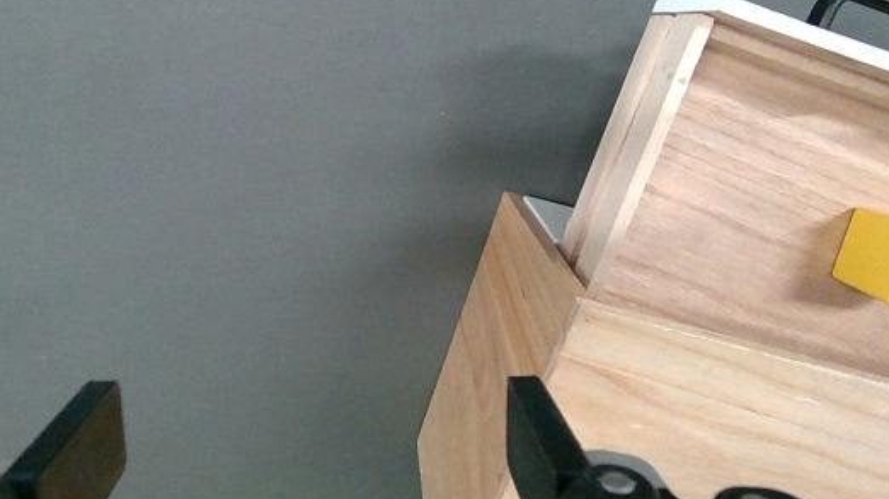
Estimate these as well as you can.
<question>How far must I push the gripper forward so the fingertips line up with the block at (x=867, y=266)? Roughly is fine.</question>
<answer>The block at (x=867, y=266) lies ahead of the gripper tips, along the gripper axis, by 24 centimeters.</answer>
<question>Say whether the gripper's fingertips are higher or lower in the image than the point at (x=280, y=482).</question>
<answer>In the image, the gripper's fingertips appear higher than the point at (x=280, y=482).</answer>
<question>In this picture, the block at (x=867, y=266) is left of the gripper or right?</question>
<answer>The block at (x=867, y=266) is positioned to the gripper's right.</answer>
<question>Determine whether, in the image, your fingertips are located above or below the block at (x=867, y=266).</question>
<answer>The fingertips appear below the block at (x=867, y=266) in the image.</answer>
